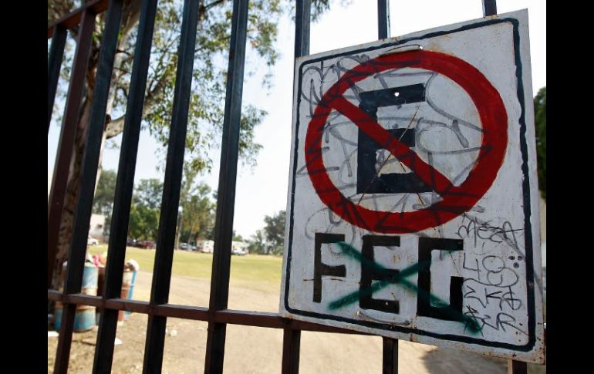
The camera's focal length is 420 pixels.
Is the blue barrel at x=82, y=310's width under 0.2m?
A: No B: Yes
A
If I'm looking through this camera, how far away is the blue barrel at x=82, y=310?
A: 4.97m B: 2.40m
A
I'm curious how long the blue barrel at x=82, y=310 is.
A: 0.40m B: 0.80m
B
